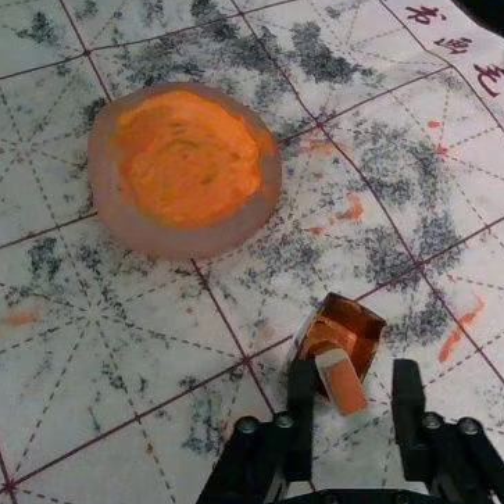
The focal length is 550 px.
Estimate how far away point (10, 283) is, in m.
0.24
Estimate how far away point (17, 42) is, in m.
0.31
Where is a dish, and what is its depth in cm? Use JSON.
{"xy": [108, 183], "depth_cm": 25.7}
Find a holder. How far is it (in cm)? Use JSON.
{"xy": [363, 325], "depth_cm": 21.1}
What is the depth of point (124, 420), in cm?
22.1
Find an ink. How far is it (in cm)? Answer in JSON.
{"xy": [188, 158], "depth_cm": 27.3}
